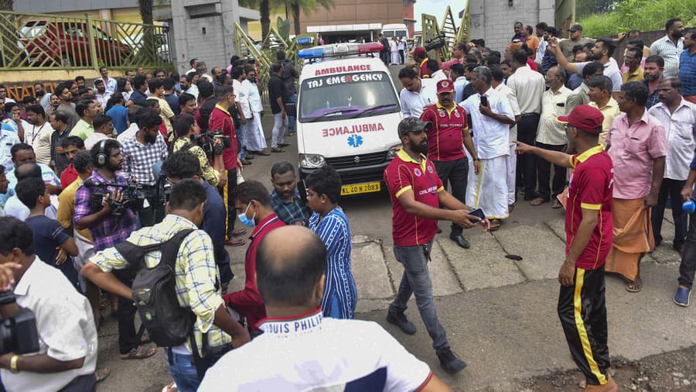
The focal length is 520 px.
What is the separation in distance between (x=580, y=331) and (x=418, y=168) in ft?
5.48

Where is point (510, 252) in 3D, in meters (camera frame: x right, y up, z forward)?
(2.01, -0.69, 6.39)

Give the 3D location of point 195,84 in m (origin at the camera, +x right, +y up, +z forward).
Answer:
(-3.36, 2.46, 11.39)

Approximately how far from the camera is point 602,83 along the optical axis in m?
5.45

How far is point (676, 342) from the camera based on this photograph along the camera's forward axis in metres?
4.45

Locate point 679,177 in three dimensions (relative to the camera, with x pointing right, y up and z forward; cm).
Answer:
(364, 20, 569)

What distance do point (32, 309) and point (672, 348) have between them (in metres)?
4.73

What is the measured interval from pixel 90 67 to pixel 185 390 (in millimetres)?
15541

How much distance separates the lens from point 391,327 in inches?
195

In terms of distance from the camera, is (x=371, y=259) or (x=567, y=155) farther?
(x=371, y=259)

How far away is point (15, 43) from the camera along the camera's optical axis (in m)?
14.5

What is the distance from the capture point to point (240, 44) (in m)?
18.1

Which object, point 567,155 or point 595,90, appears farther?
point 595,90

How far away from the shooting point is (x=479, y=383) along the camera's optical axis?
13.4 ft

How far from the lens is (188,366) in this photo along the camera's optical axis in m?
2.88

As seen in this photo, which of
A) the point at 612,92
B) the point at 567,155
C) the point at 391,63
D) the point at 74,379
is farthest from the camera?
the point at 391,63

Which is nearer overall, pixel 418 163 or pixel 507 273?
pixel 418 163

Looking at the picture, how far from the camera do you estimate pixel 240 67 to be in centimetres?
1085

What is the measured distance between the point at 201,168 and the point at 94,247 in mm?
1396

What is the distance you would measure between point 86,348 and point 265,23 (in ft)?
83.2

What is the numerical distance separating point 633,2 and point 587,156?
1565cm

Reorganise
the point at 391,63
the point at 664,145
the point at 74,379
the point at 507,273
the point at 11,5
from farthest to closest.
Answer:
1. the point at 391,63
2. the point at 11,5
3. the point at 507,273
4. the point at 664,145
5. the point at 74,379

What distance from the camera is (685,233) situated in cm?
604
